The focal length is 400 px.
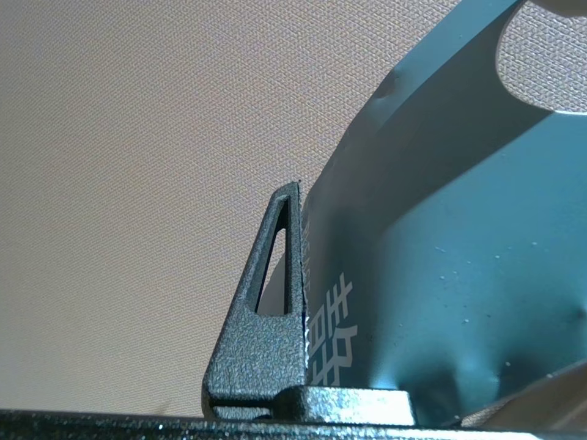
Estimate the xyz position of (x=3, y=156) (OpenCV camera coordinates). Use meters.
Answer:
(-0.179, -0.040, 0.238)

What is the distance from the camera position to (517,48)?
140 millimetres

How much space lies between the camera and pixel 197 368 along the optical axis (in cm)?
21.7

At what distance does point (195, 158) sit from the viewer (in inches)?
7.45

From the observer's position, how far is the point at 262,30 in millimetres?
164

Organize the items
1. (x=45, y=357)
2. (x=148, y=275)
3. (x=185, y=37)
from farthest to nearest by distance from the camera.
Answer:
(x=45, y=357) → (x=148, y=275) → (x=185, y=37)

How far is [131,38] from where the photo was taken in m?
0.187

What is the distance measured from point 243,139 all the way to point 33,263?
6.87 inches

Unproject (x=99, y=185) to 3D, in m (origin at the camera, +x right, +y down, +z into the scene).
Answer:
(-0.107, -0.019, 0.215)

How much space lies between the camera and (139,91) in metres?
0.192

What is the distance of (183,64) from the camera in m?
0.180

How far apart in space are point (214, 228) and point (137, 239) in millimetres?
51

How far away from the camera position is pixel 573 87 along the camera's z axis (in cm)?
13.7

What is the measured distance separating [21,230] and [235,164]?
0.539 ft

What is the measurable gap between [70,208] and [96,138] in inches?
1.90

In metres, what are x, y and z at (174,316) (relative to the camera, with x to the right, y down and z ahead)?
(-0.065, 0.053, 0.215)

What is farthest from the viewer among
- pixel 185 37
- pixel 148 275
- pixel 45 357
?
pixel 45 357

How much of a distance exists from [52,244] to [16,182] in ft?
0.147

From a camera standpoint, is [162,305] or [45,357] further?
[45,357]

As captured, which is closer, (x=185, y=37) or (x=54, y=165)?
(x=185, y=37)

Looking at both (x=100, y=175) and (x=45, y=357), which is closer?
(x=100, y=175)

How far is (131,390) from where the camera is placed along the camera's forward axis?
0.241m
